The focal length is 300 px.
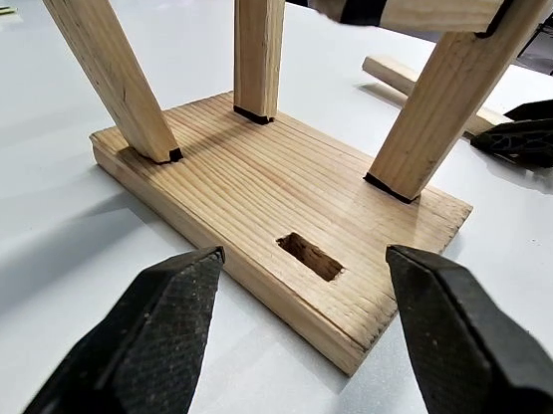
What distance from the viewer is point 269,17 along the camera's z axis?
23.5cm

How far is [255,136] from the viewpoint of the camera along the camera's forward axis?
0.834 ft

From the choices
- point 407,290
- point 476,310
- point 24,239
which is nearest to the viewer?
point 476,310

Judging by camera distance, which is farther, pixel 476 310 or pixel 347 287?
pixel 347 287

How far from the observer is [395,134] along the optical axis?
19.5cm

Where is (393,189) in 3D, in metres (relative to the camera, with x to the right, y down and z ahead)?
(0.081, -0.012, 0.207)

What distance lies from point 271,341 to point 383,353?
0.057m

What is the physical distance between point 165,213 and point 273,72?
5.70 inches

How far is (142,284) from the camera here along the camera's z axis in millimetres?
68

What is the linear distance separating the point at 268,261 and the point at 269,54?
0.174 m

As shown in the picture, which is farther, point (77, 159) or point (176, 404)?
point (77, 159)

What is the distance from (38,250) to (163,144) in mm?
97

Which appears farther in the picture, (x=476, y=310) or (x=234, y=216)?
(x=234, y=216)

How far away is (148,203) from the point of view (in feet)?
0.698

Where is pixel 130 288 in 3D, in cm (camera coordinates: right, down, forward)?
(-3.2, 1.8, 6.7)

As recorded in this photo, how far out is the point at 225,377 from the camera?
134 mm

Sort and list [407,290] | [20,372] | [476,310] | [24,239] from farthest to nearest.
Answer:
[24,239] → [20,372] → [407,290] → [476,310]

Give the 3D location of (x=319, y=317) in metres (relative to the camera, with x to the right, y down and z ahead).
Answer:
(0.020, 0.051, 0.132)

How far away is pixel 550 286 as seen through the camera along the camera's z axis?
18.1 cm

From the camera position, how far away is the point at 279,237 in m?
0.168

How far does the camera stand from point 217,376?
0.440 feet

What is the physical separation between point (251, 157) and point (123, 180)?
9.3cm

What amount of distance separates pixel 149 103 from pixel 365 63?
1.029 ft
